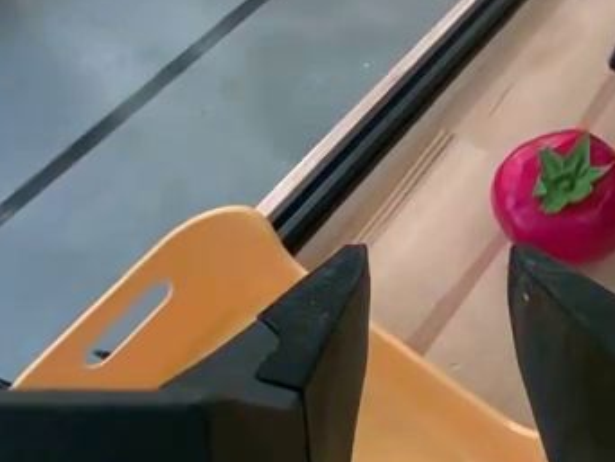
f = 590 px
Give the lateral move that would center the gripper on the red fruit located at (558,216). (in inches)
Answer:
Right: 2.5 in.
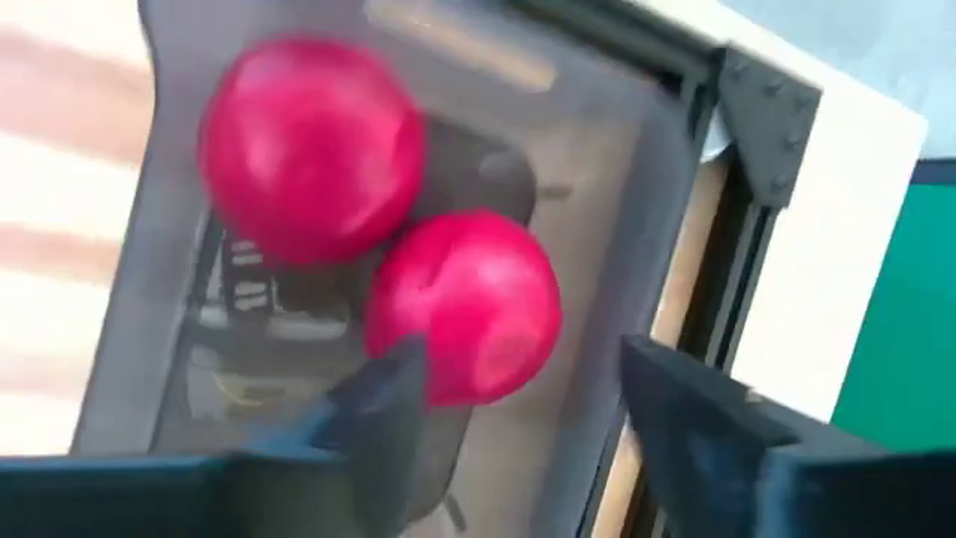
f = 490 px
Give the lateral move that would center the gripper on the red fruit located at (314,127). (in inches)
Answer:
Left: 2.2 in.
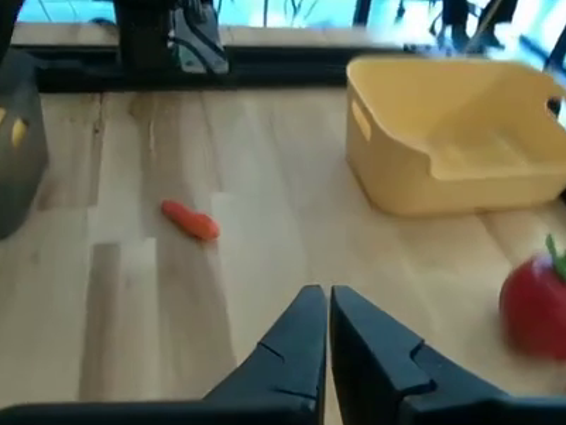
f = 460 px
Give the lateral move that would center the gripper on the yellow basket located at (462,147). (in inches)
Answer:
Right: 6.4 in.
